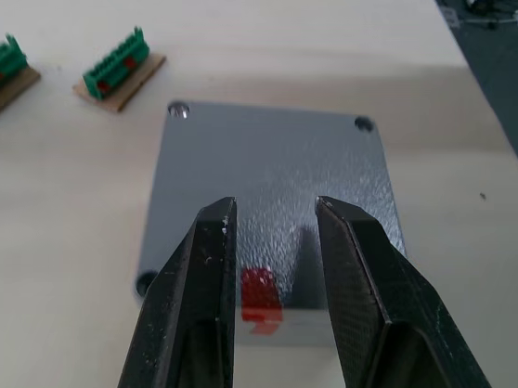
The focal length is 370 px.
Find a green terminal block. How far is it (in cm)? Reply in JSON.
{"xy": [108, 73], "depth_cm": 18.6}
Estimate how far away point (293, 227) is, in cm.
10.9
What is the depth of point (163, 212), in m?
0.115
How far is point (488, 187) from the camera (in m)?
0.184
